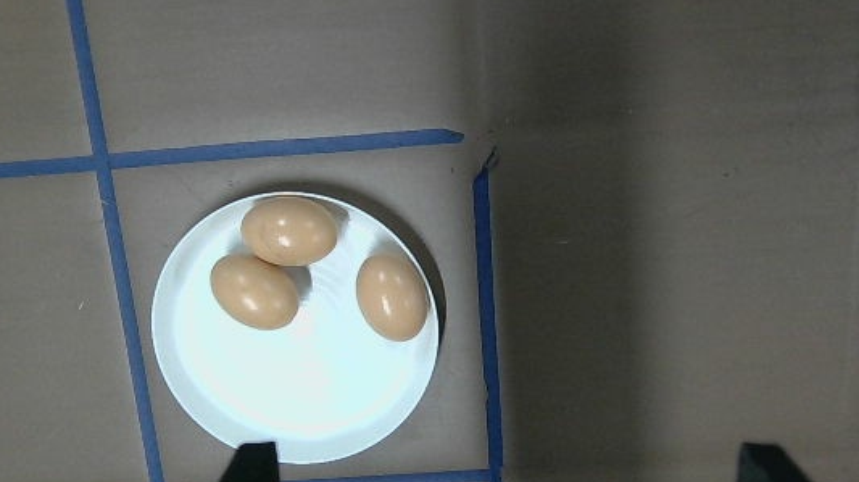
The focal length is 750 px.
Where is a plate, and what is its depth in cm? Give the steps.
Position in the image: (323, 387)
Endpoints: (159, 283), (433, 369)
Span in pixels = sqrt((433 - 159)^2 + (369 - 283)^2) = 287 px
Actual span ≈ 18.5 cm
Distance from the camera = focal length * actual span / span in pixels = 750 * 18.5 / 287 = 48.3 cm
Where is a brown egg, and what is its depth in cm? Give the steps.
Position in the image: (255, 292)
Endpoints: (211, 271), (295, 313)
Span in pixels = sqrt((295 - 211)^2 + (313 - 271)^2) = 94 px
Actual span ≈ 5.7 cm
Distance from the camera = focal length * actual span / span in pixels = 750 * 5.7 / 94 = 45.5 cm
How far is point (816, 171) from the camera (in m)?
0.461
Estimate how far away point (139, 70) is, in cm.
45.9
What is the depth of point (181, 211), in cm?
47.9
